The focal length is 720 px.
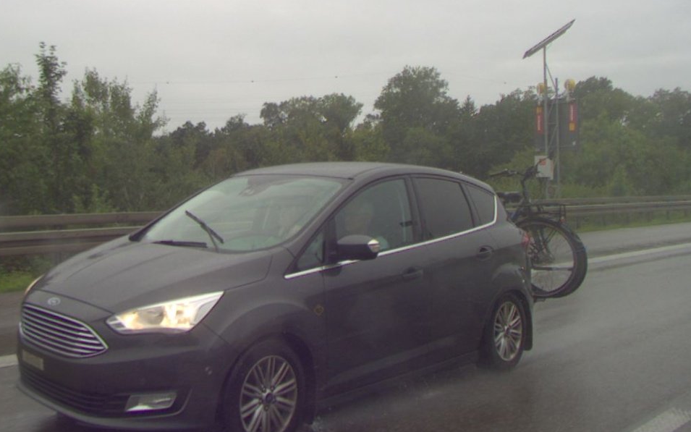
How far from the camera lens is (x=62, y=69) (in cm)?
1909

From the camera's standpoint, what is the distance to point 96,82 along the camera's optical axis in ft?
81.0

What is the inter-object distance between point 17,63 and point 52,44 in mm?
3707

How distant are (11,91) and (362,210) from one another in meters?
14.0

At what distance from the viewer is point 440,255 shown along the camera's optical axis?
503 cm

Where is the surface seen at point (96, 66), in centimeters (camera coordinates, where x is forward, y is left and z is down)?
(2469, 894, -521)

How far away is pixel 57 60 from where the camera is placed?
62.7 ft

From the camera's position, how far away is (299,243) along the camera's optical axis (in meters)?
4.35

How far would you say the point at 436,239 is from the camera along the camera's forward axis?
5190 millimetres

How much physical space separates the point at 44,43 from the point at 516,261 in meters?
16.8

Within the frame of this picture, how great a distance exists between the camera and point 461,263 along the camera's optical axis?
5.40 meters

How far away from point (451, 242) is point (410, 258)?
42 centimetres

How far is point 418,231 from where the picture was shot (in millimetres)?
5459

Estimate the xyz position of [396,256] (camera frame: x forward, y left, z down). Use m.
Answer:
(4.77, -0.31, 0.24)

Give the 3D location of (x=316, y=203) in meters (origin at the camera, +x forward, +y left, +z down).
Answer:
(5.89, 0.24, -0.10)

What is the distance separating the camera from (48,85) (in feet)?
62.3
